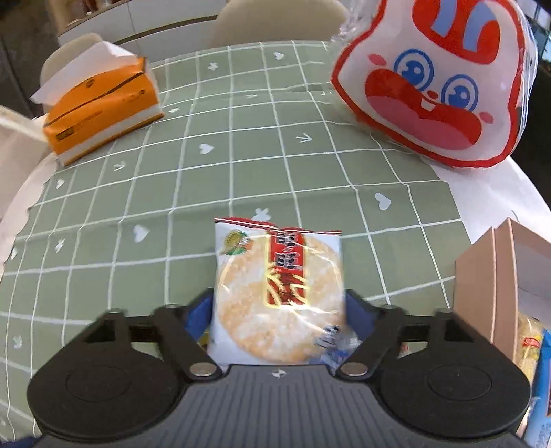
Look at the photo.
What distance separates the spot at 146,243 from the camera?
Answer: 184 mm
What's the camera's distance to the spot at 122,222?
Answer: 194 mm
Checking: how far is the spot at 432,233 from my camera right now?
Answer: 184 mm
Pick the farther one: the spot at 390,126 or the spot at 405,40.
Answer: The spot at 390,126
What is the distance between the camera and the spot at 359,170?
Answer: 219 mm
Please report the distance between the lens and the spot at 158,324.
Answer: 74 mm
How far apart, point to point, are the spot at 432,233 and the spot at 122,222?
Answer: 263 mm
